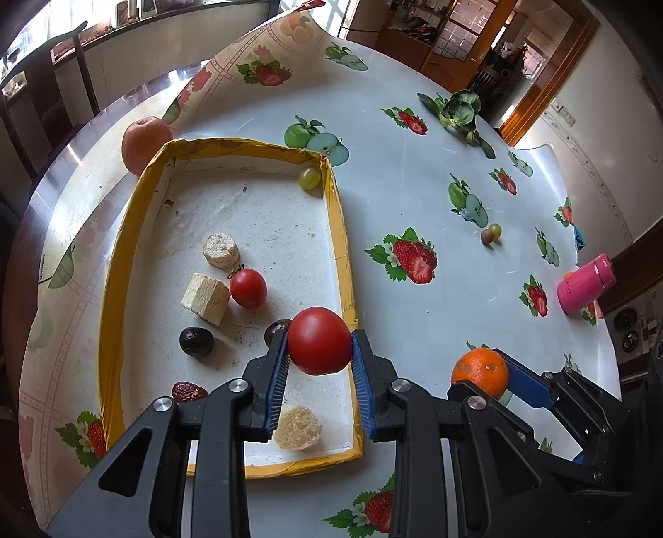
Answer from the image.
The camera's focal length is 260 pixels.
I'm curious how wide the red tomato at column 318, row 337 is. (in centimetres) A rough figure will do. 3 cm
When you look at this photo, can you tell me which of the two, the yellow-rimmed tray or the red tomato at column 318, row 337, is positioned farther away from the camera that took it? the yellow-rimmed tray
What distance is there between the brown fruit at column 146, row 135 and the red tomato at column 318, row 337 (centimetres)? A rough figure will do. 28 cm
